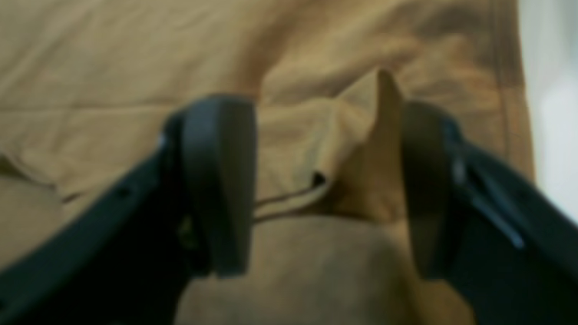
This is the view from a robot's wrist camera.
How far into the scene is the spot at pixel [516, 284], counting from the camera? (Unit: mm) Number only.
68
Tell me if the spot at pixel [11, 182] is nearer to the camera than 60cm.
Yes
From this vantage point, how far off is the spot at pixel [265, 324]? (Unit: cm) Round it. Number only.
14
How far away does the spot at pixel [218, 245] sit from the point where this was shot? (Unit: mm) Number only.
95
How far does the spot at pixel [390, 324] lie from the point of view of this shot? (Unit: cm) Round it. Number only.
12
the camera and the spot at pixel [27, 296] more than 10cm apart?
No
